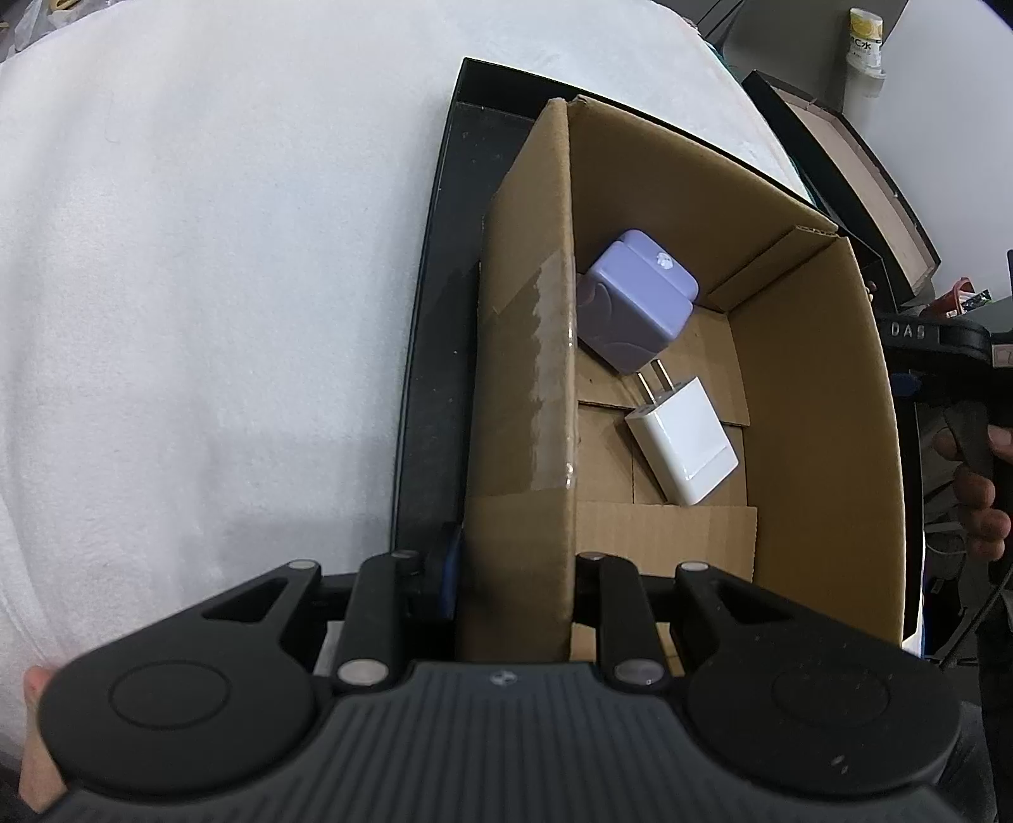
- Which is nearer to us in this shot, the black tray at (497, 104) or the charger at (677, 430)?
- the charger
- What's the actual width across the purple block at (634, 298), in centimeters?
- roughly 4.3 cm
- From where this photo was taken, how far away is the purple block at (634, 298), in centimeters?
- roughly 17.4 cm
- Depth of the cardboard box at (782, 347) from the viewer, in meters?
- roughly 0.205 m
